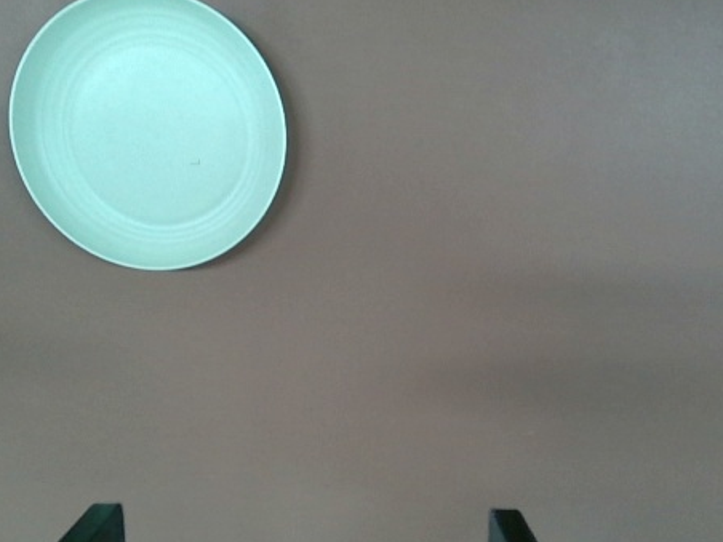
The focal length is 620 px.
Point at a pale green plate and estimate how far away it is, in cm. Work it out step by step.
Position in the image: (147, 115)
Edge pixels: (10, 128), (285, 128)
Apparent size = 285 - 10 = 275 px
Physical size ≈ 23.1 cm
Distance = focal length × physical size / apparent size = 620 × 23.1 / 275 = 52.1 cm
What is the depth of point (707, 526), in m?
0.60
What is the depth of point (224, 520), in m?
0.61
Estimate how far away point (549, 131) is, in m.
0.52
